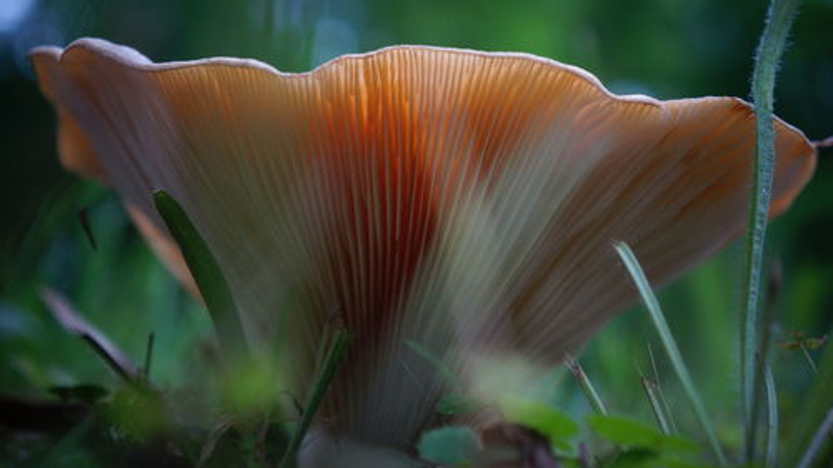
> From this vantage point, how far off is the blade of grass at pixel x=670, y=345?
The camera is 11.2 cm from the blade of grass at pixel x=670, y=345.
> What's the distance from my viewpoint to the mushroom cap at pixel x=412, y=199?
It's roughly 12.6 cm from the lens.
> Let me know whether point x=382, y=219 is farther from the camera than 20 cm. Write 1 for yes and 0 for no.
0
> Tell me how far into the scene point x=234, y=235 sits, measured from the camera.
I'd estimate 13.3 cm.
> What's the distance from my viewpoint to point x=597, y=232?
About 13.3 cm from the camera.
